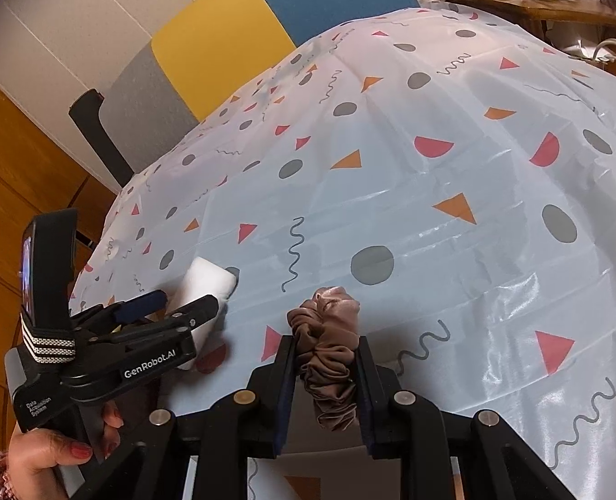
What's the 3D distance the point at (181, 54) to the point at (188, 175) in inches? Just about 19.7 in.
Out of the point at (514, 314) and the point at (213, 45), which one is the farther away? It's the point at (213, 45).
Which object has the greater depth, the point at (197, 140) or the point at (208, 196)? That would be the point at (197, 140).
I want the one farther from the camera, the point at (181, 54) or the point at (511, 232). That would be the point at (181, 54).
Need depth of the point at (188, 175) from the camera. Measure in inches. 19.7 in.
